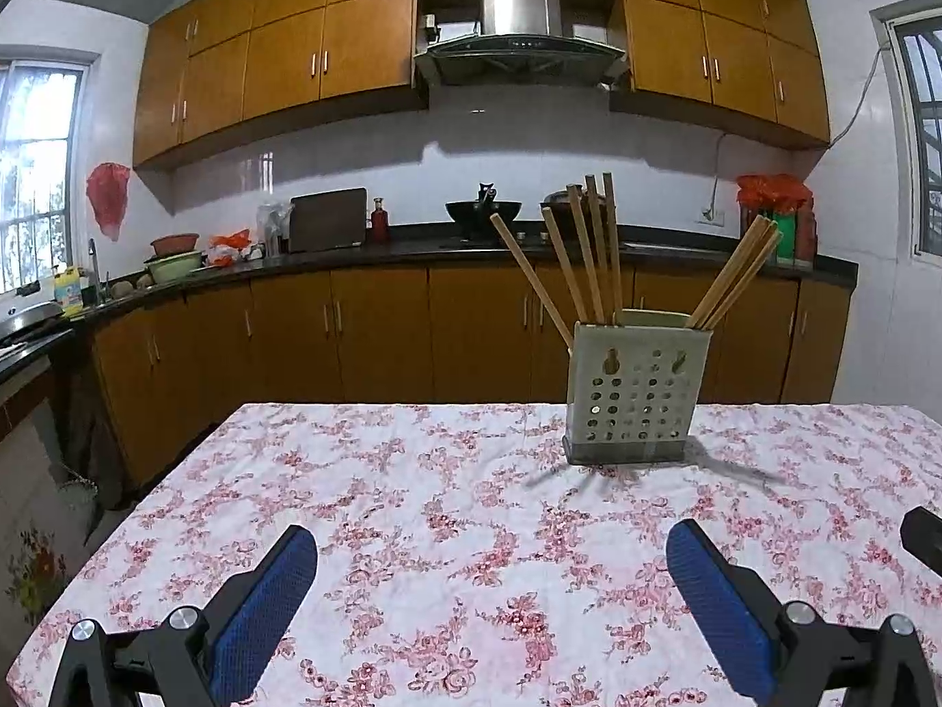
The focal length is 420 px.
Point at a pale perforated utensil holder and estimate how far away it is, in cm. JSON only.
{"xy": [636, 376], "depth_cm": 37.5}
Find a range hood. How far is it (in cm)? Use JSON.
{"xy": [521, 46], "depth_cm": 120.1}
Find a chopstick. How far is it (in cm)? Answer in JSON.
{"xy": [556, 240], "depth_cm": 30.0}
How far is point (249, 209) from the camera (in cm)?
184.8
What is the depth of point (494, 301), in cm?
150.3
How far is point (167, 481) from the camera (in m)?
0.360
